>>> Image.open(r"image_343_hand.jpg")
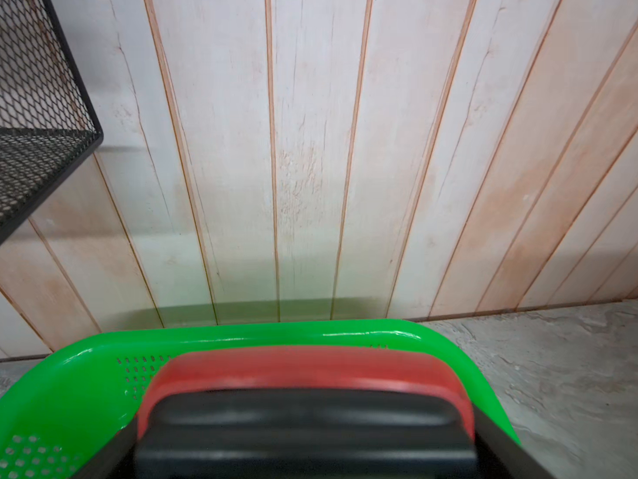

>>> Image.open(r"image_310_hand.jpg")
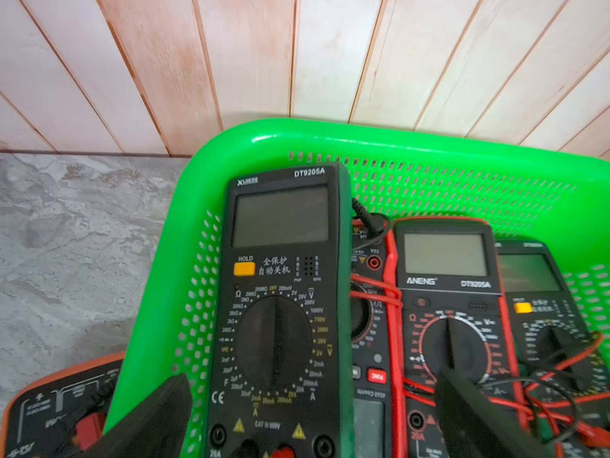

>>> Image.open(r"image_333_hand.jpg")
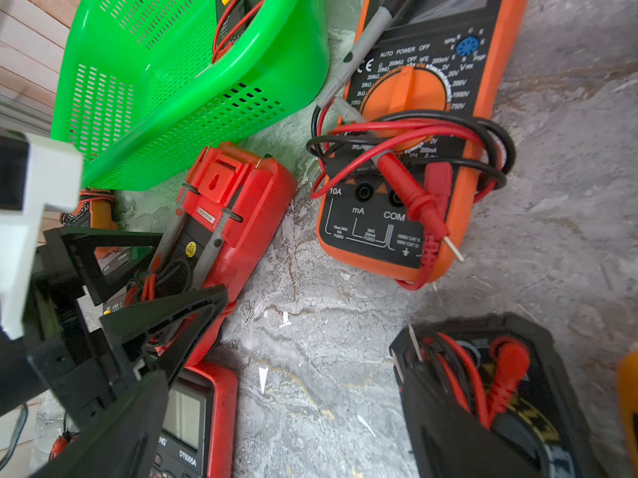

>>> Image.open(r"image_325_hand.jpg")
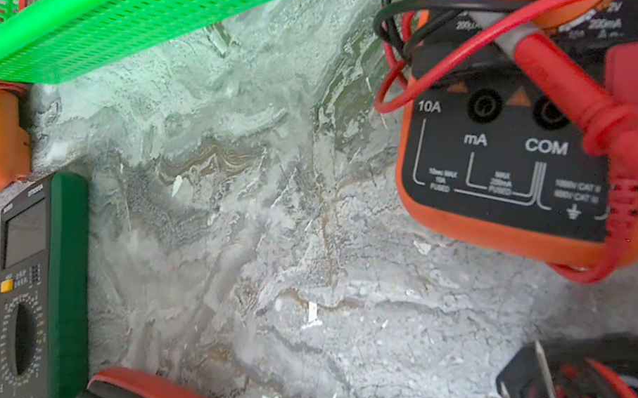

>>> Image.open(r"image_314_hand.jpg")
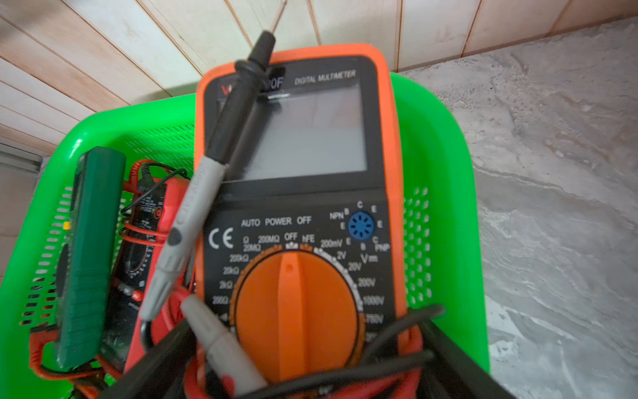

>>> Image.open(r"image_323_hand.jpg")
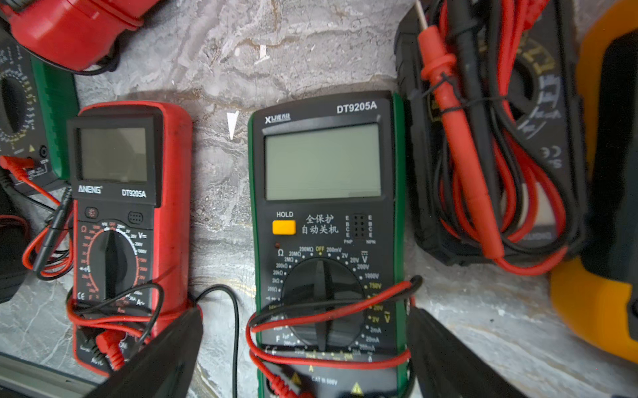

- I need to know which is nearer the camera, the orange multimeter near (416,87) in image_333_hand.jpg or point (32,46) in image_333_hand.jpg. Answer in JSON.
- {"value": "orange multimeter near (416,87) in image_333_hand.jpg"}
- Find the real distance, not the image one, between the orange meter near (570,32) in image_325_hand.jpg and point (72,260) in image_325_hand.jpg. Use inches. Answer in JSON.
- {"value_in": 12.5}
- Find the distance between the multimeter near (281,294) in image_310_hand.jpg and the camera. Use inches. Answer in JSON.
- {"value_in": 5.7}
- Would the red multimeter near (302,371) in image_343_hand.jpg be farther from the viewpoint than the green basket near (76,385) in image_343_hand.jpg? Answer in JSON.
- {"value": false}
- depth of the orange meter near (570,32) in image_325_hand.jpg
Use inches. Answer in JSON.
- {"value_in": 5.3}
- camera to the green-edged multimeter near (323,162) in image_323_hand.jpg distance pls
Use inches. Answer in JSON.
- {"value_in": 4.7}
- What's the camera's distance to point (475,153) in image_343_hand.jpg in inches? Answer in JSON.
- {"value_in": 10.9}
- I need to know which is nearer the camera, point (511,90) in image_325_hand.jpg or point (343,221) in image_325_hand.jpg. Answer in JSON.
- {"value": "point (511,90) in image_325_hand.jpg"}
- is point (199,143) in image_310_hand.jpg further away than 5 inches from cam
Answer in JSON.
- {"value": true}
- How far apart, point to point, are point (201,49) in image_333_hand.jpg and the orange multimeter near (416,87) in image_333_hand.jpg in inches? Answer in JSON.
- {"value_in": 12.4}
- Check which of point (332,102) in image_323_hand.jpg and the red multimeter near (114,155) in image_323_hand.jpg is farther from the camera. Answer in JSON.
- {"value": "red multimeter near (114,155) in image_323_hand.jpg"}
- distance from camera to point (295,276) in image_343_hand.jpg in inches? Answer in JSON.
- {"value_in": 13.1}
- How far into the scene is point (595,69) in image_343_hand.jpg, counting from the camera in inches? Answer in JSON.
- {"value_in": 9.8}
